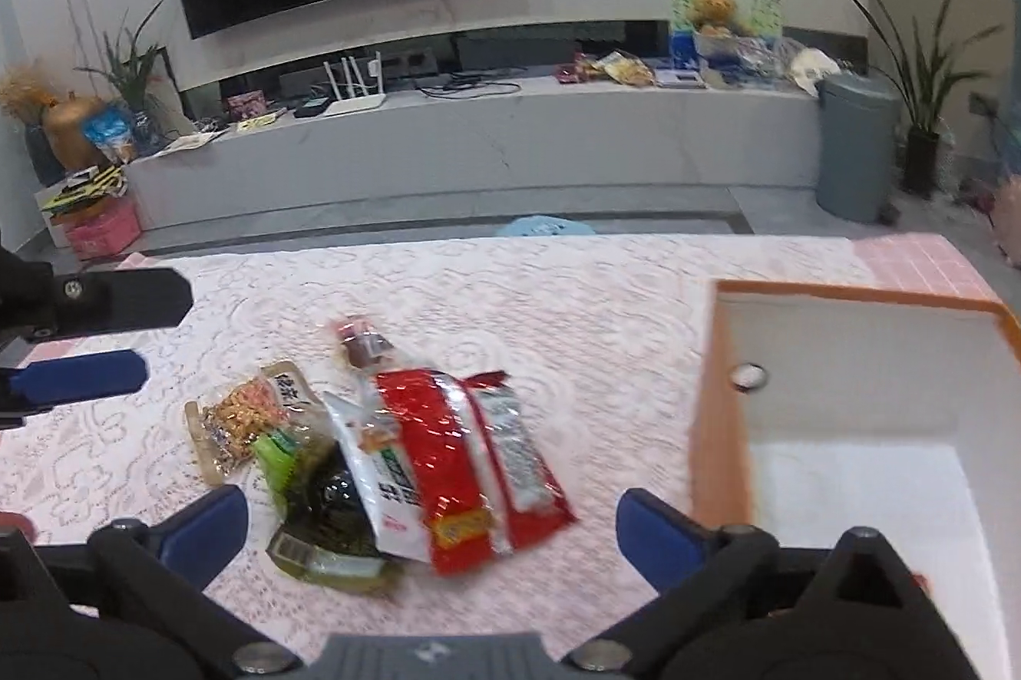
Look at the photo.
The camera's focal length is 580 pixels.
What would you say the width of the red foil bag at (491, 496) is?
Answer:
approx. 3 inches
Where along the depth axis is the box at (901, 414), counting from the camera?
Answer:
approx. 11 inches
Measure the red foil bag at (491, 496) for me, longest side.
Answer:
approx. 4 inches
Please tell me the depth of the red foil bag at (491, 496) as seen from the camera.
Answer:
approx. 12 inches
